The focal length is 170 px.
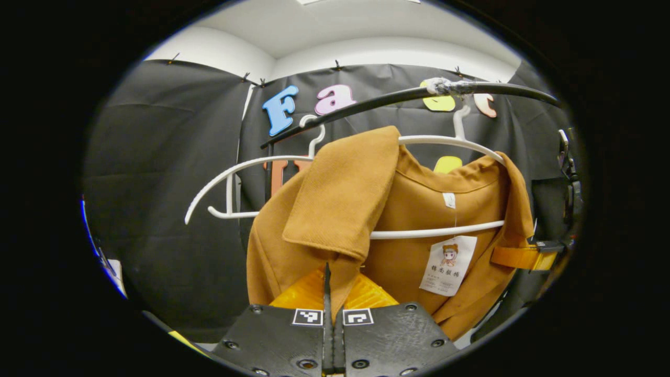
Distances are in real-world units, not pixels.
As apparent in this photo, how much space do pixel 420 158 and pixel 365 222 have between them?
64.8cm

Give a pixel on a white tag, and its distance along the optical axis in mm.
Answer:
[448,264], 141 mm

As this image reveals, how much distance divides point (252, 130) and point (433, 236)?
0.994m

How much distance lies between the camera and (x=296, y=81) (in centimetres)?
77.0

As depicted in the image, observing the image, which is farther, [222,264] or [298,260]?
[222,264]

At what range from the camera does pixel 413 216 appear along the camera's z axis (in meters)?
0.148

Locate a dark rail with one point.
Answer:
(398, 97)

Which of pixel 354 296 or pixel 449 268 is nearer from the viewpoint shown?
pixel 354 296

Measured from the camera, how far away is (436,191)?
0.151 metres

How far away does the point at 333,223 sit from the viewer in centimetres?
9.8

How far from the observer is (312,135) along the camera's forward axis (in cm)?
75.7

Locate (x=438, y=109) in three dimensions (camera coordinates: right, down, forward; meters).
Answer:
(0.466, -0.437, 0.593)

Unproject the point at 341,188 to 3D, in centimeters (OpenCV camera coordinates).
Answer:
(0.1, -0.3, 11.0)

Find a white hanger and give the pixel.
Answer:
(445, 141)

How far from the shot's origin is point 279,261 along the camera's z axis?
0.391ft

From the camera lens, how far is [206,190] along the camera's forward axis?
140 mm

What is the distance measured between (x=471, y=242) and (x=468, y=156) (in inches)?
25.65

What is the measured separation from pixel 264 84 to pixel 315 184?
1.180 m

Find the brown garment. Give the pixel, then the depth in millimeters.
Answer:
(419, 209), 147 millimeters

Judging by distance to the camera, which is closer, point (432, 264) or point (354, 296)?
point (354, 296)

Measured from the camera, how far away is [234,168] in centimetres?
16.9
